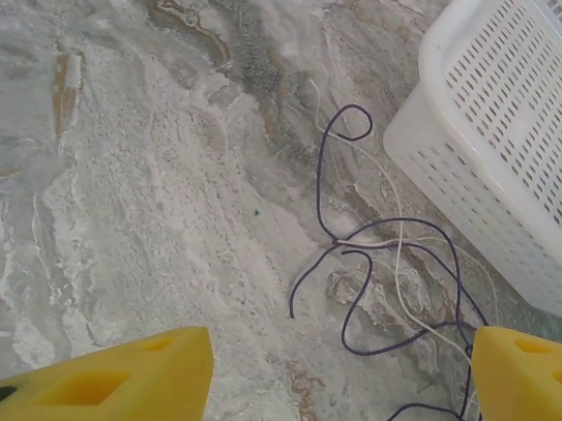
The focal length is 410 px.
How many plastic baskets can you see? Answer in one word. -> One
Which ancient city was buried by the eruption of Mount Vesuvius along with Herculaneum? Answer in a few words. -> Pompeii
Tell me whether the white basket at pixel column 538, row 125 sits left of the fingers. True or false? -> False.
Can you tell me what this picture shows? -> Dark purple and white strings lie loosely on a grey marbled surface beside a white plastic basket, with yellow gripper fingers at the bottom edge.
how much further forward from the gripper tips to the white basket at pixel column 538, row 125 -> 30.8 cm.
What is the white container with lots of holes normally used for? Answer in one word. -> Storage
